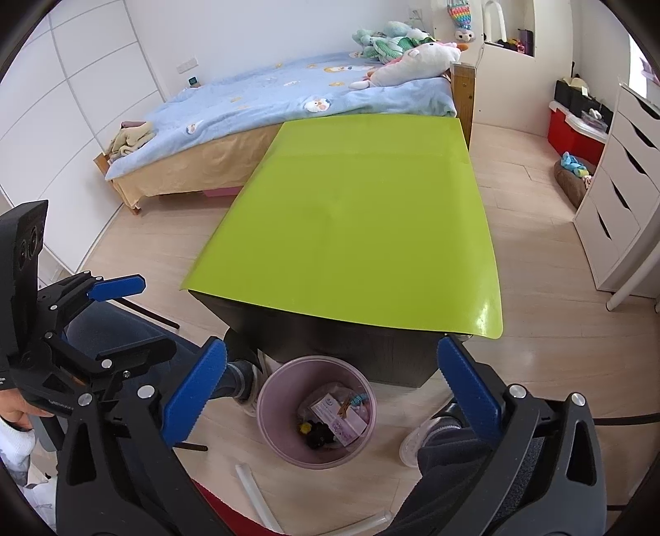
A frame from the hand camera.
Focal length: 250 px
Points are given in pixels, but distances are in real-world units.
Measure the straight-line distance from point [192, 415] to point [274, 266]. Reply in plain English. About 0.284 meters, straight-line.
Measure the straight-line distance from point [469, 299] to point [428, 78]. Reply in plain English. About 0.684 meters, straight-line.
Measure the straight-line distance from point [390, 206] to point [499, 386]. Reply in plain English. About 0.338 meters, straight-line.
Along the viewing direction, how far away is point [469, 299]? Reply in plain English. I'd say 0.265 meters.
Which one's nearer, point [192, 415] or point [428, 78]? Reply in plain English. Looks like point [192, 415].
